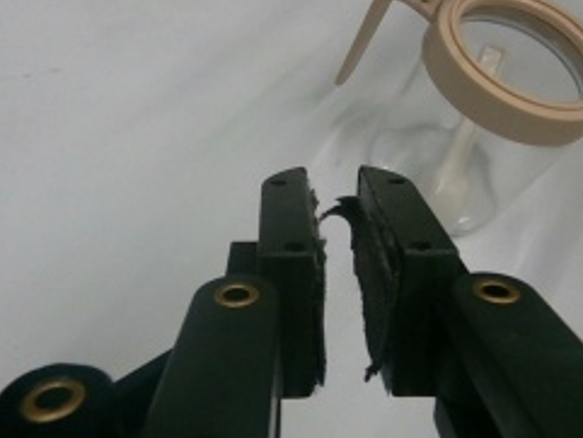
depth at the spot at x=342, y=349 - 8.8 inches
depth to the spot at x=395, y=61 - 13.2 inches
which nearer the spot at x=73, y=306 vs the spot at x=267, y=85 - the spot at x=73, y=306
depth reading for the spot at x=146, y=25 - 11.9 inches
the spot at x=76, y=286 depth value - 8.4 inches
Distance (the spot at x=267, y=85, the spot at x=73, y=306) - 6.3 inches
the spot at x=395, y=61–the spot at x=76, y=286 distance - 9.2 inches
